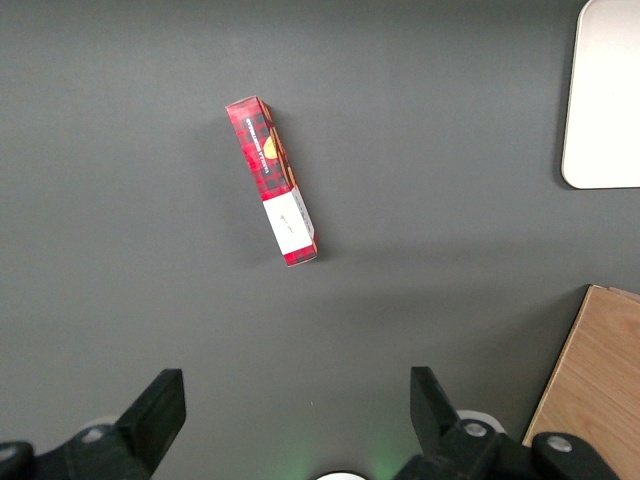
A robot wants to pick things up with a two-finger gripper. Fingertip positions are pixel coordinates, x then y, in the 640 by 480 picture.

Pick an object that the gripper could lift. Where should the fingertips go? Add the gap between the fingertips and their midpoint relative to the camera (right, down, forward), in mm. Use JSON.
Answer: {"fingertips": [[254, 191], [295, 176]], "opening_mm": 60, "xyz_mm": [-64, -82, 525]}

